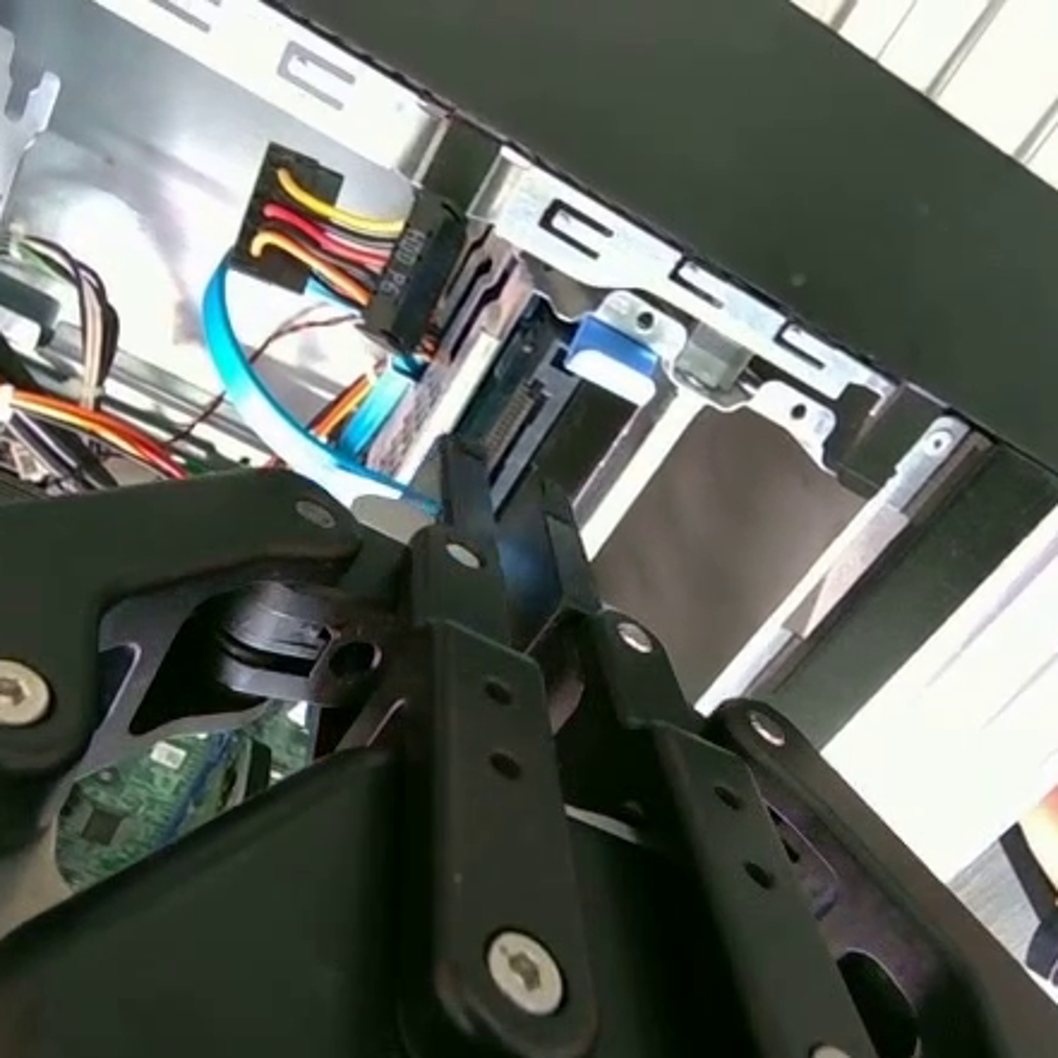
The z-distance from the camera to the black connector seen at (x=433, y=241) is 0.15 m.
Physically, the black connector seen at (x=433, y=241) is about 0.02 m in length.
